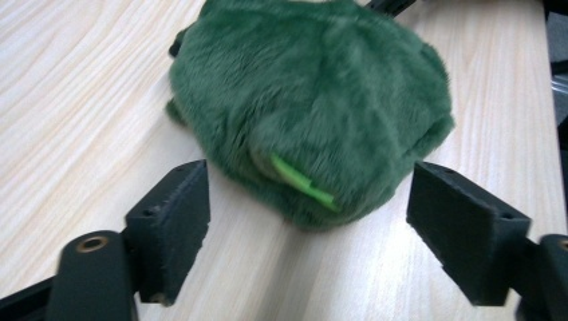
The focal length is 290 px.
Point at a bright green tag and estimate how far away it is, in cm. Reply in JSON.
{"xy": [302, 182], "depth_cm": 12.5}
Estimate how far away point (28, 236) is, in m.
0.152
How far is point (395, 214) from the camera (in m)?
0.171
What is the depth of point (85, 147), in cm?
17.8
